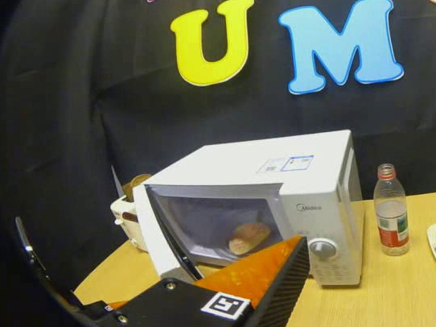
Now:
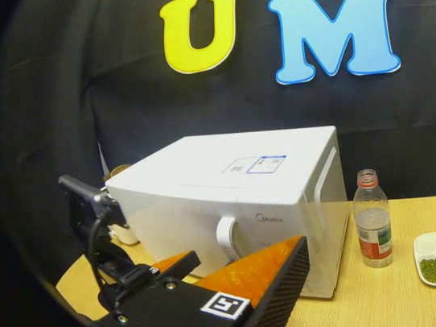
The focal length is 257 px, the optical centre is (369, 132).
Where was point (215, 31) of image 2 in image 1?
[228, 44]
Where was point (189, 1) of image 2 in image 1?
[200, 15]
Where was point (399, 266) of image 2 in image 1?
[416, 254]
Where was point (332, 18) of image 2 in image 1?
[339, 32]
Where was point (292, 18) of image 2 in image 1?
[302, 32]
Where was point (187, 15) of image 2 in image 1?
[198, 29]
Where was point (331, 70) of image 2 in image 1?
[340, 80]
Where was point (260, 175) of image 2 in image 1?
[294, 172]
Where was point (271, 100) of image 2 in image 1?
[285, 109]
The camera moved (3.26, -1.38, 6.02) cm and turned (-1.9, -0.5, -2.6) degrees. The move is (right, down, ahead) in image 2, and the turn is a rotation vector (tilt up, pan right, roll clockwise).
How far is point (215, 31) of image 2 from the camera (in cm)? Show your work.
In image 1: (228, 44)
Lens distortion: too large to triangulate
Estimated depth ≈ 60.8 cm
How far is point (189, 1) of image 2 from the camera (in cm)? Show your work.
In image 1: (200, 15)
Lens distortion: too large to triangulate
Estimated depth ≈ 56.5 cm
